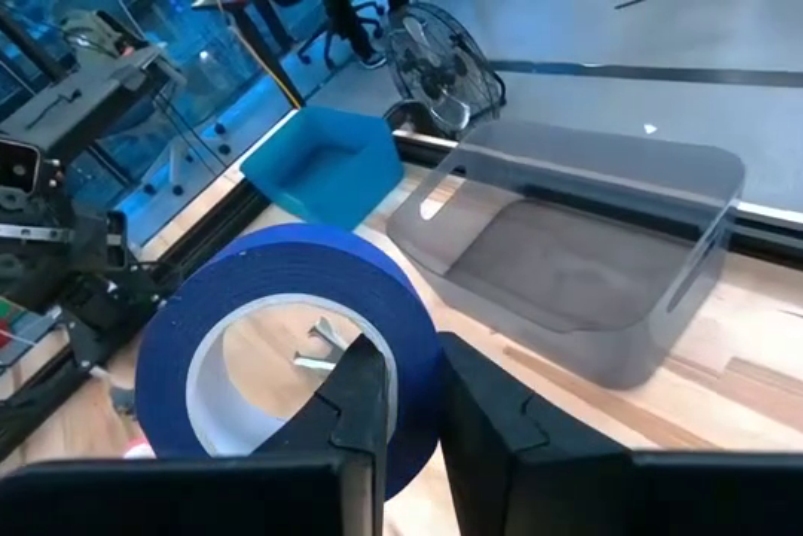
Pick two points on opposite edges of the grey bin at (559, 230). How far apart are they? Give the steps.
Real size ≈ 20.4 cm
Edge pixels: (448, 156), (708, 291)
Apparent size = sqrt((708 - 448)^2 + (291 - 156)^2) = 293 px
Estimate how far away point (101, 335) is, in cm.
57.7
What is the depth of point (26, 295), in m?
0.485
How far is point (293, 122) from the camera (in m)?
0.630
